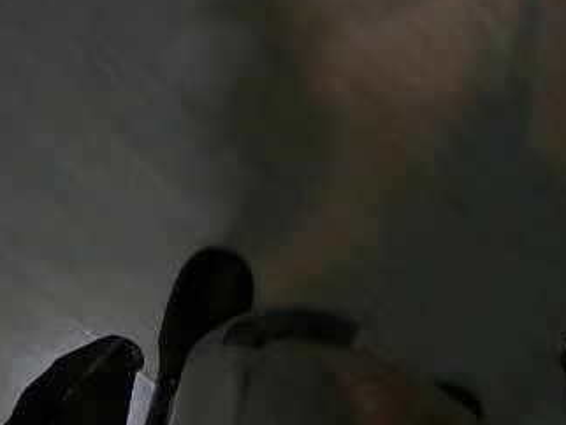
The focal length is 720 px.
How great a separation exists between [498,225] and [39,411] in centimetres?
57.7

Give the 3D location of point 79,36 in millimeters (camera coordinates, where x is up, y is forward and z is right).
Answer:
(142, 600, -164)

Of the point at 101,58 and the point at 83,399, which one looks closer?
the point at 83,399

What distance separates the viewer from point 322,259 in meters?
0.603

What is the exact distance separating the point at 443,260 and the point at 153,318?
250mm

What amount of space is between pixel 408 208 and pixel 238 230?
0.146m

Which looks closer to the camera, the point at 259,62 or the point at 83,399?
the point at 83,399

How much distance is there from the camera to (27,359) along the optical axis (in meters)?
0.580

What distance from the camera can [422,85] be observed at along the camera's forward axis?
624 millimetres

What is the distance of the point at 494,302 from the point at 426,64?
21.4 centimetres

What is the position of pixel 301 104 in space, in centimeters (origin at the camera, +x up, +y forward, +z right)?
(8.9, 61.2, 1.6)

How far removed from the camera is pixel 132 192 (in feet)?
1.957

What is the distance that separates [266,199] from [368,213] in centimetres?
8.7

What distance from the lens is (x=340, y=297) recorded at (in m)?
0.601

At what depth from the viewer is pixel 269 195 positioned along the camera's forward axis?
23.79 inches

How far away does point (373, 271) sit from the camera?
1.988 feet

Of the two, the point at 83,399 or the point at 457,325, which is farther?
the point at 457,325

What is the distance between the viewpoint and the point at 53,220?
58.9 centimetres

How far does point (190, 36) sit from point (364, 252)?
229 millimetres

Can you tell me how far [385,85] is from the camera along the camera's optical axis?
0.621m

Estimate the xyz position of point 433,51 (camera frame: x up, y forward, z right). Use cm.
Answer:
(13.7, 62.9, 12.9)
